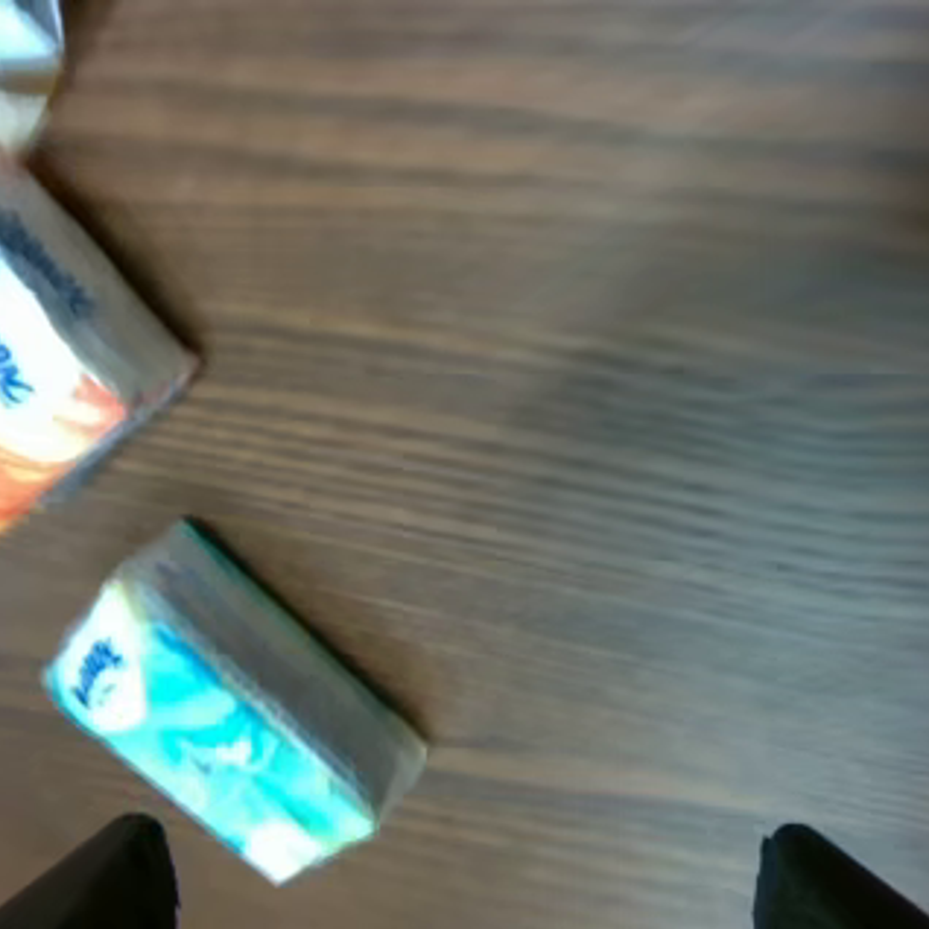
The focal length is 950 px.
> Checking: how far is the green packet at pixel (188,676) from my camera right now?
Around 187mm.
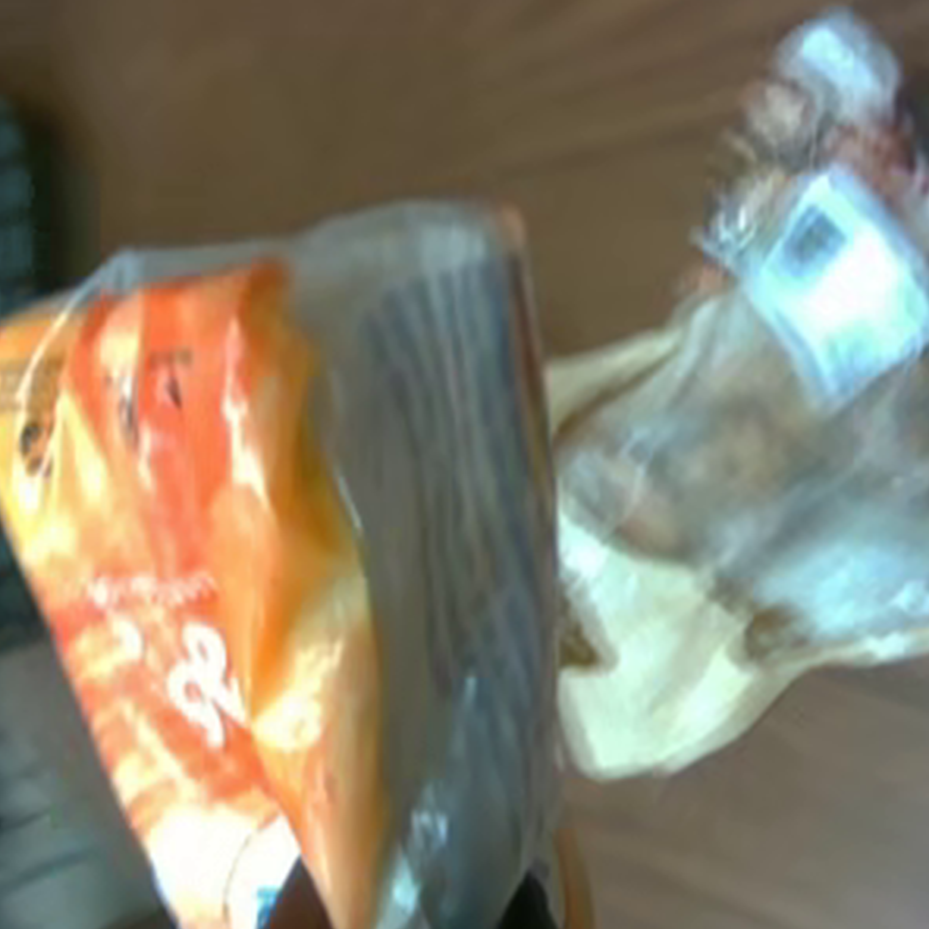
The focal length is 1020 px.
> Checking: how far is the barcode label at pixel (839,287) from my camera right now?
Around 248mm.
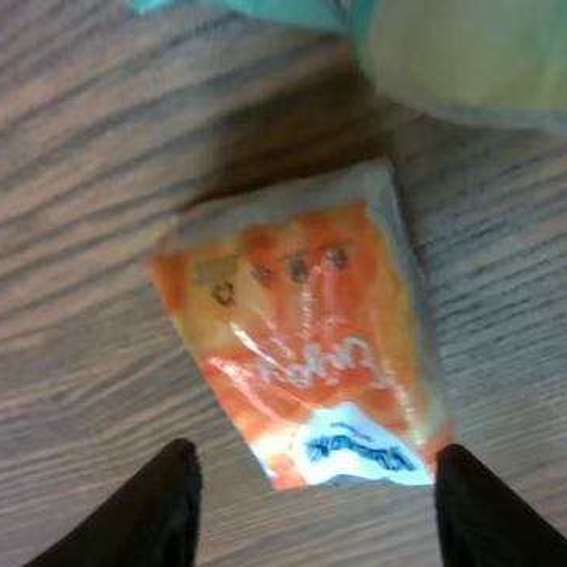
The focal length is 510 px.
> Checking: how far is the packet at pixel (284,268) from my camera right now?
Around 95mm.
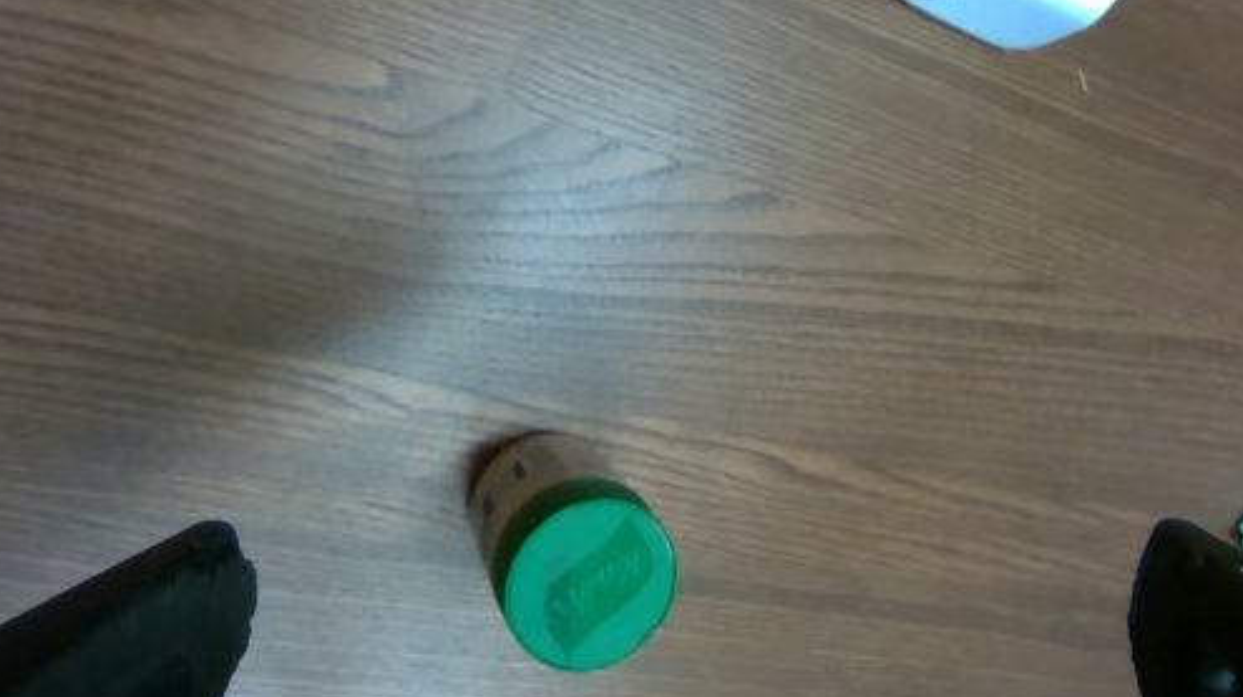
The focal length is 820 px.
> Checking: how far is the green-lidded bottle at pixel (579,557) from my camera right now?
Around 289mm.
